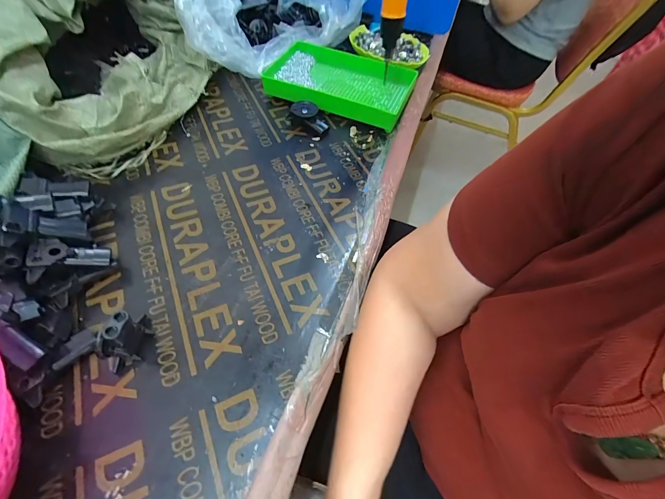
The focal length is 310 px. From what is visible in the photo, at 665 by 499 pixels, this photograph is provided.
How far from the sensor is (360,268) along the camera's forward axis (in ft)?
1.256

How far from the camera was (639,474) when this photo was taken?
0.160 m

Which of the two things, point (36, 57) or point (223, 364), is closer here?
point (223, 364)

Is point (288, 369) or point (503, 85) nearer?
point (288, 369)

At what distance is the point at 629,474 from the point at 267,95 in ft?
2.026

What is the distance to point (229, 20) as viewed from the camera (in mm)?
513

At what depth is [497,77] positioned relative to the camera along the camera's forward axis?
1.101 meters

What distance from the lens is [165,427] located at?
0.918 ft

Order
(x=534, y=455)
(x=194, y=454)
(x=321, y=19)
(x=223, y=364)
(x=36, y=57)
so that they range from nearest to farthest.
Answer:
(x=534, y=455) < (x=194, y=454) < (x=223, y=364) < (x=36, y=57) < (x=321, y=19)

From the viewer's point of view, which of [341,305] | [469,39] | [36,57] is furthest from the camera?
[469,39]

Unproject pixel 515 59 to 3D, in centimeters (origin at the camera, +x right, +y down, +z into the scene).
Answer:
(61.9, -64.1, 105.9)

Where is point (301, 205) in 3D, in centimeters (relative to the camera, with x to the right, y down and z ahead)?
(-4.3, -6.1, 43.2)

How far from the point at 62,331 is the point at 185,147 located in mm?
299

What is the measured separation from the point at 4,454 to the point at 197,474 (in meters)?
0.131

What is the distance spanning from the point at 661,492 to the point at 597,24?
140.4cm

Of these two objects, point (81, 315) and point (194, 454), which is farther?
point (81, 315)

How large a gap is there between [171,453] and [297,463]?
109 millimetres

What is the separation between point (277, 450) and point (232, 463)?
0.040 meters

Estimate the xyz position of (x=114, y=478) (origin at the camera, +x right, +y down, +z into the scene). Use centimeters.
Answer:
(-17.9, 18.7, 25.7)

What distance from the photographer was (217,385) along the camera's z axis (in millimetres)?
302

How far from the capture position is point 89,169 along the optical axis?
438 millimetres

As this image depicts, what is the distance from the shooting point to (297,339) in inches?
13.06

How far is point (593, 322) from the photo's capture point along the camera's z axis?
6.80 inches
